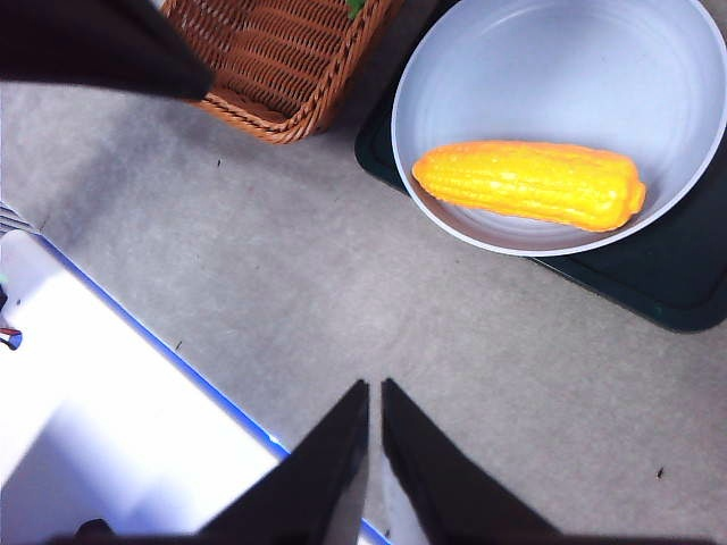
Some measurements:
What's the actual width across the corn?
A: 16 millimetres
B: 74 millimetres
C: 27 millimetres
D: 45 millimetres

D

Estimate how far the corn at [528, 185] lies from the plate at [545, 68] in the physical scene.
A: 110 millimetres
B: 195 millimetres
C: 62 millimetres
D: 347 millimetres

A

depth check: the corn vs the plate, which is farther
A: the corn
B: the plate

B

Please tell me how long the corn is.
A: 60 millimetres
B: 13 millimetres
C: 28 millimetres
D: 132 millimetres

D

